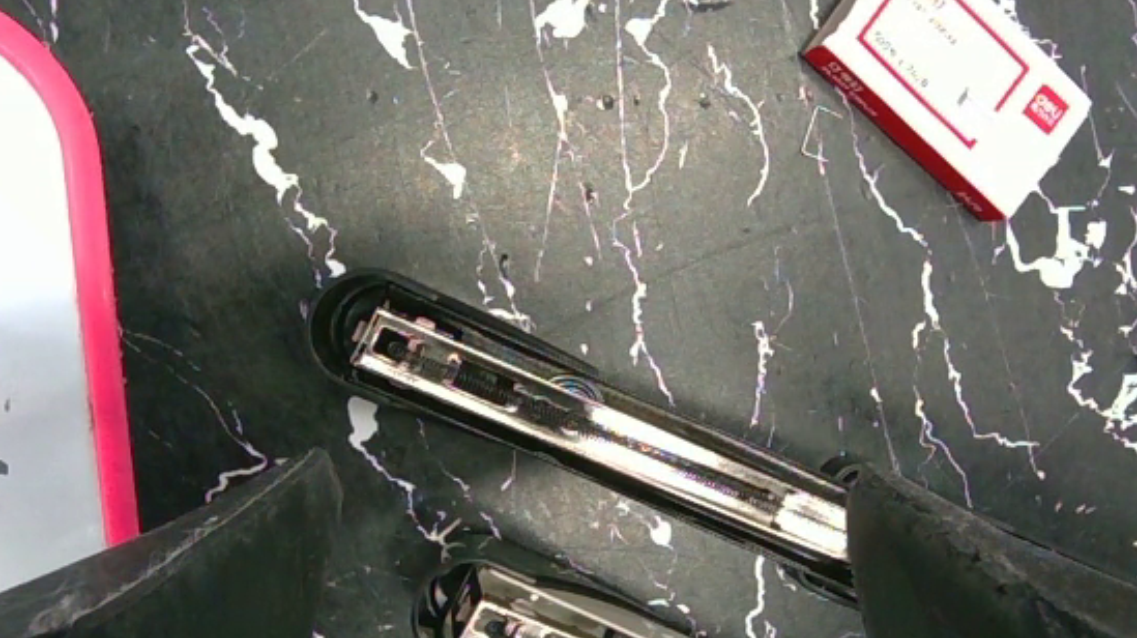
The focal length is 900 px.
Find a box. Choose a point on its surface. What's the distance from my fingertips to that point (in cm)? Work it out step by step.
Where the fingertips would meet: at (584, 475), depth ≈ 14.9 cm
Box: at (941, 69), depth ≈ 22.3 cm
Ahead = object depth - fingertip depth = 22.3 - 14.9 = 7.4 cm
Right of the fingertips ≈ 8.8 cm
Down from the fingertips ≈ -9.3 cm
Total distance = sqrt(ahead^2 + right^2 + down^2) = sqrt(7.4^2 + 8.8^2 + (-9.3)^2) = 14.8 cm
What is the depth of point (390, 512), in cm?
22.0
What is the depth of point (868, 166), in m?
0.234
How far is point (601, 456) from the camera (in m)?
0.208
